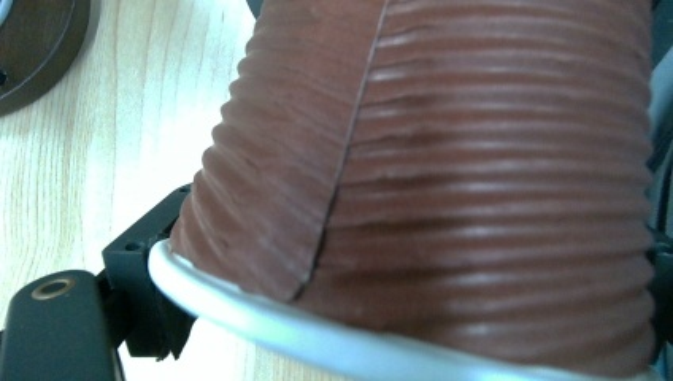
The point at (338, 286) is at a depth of five centimetres.
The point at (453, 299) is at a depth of five centimetres.
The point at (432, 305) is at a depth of five centimetres.
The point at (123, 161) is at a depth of fifteen centimetres.
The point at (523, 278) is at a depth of five centimetres.
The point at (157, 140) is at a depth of fifteen centimetres.
